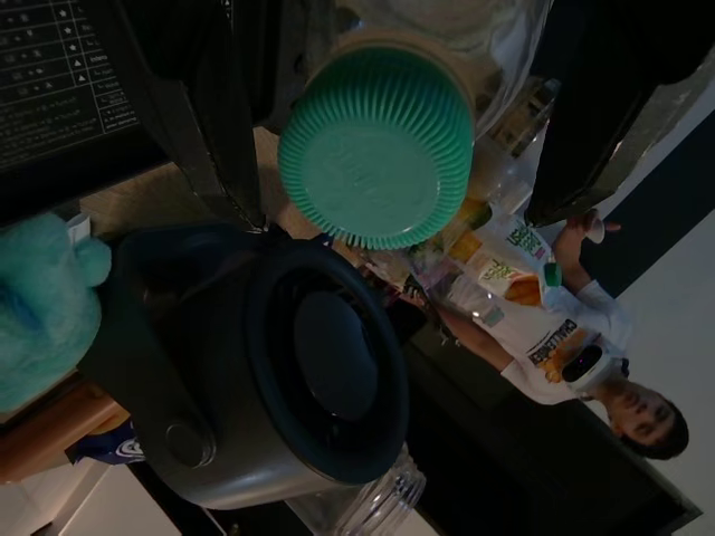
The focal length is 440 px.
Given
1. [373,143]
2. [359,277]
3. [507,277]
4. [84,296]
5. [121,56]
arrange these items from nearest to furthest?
[121,56] → [373,143] → [84,296] → [359,277] → [507,277]

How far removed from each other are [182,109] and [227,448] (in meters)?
0.194

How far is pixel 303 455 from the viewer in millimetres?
216

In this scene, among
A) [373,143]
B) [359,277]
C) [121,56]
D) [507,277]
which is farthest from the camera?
[507,277]

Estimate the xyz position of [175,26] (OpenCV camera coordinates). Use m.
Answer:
(-0.026, -0.036, 0.063)

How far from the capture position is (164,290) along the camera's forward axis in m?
0.282

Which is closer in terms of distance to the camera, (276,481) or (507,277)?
(276,481)

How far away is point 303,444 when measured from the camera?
0.721 feet

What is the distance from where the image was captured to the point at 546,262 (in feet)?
1.656

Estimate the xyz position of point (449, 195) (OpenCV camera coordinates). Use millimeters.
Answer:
(19, -16, 92)

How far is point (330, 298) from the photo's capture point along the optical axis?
0.288 metres

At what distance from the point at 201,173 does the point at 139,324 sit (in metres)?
0.171

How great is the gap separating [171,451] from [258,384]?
0.189ft

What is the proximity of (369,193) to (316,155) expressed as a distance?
13 millimetres

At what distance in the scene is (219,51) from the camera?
0.072 meters

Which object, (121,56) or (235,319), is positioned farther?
(235,319)

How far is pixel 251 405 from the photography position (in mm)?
214

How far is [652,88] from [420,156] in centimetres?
3.7

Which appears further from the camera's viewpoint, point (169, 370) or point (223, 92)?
point (169, 370)

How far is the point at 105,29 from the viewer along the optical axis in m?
0.060

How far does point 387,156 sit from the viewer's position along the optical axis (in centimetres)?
8.5

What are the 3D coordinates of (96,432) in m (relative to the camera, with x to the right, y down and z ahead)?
(-0.208, 0.126, 0.351)
